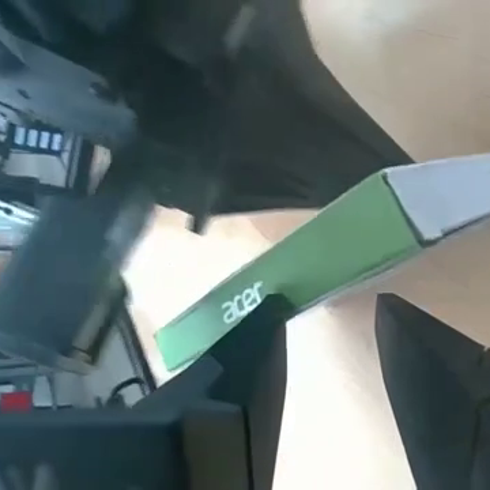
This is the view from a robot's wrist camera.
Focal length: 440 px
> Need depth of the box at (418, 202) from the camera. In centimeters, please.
8.3 cm
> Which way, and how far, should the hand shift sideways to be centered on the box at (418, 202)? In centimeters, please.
1.3 cm right
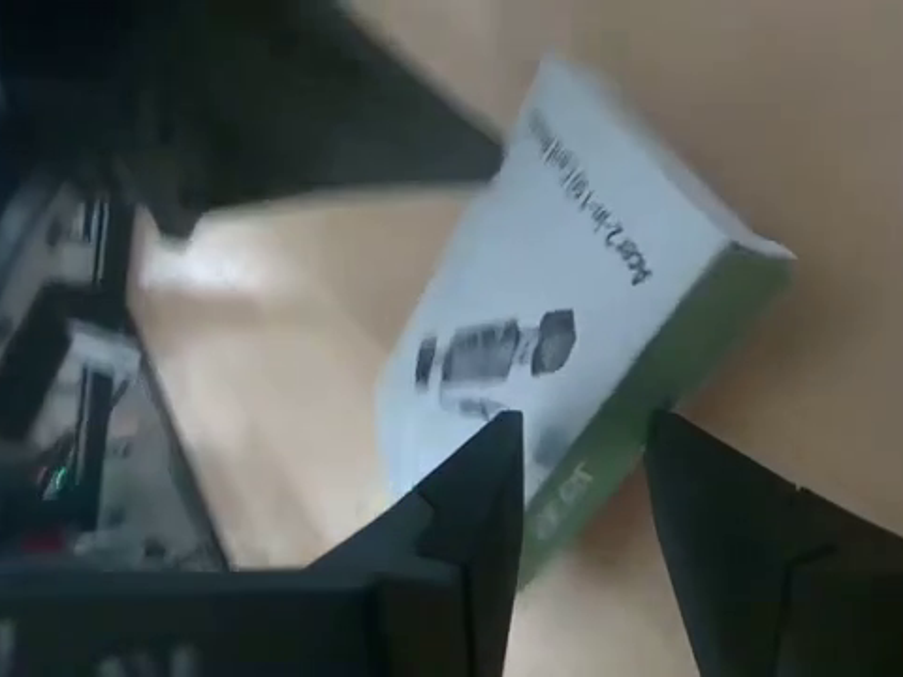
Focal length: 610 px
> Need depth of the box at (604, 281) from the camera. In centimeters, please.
11.2 cm
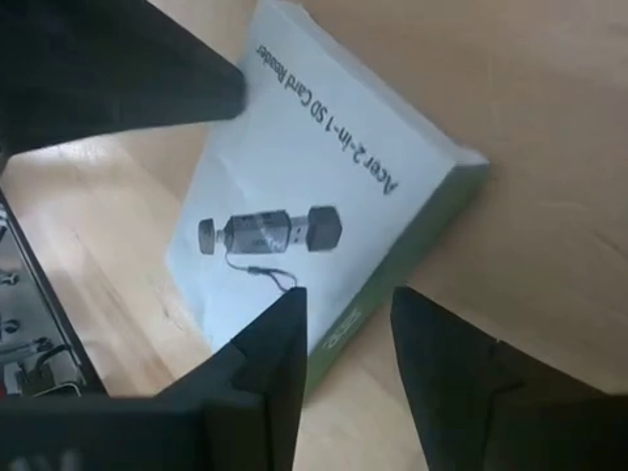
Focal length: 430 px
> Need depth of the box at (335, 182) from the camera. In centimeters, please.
11.5 cm
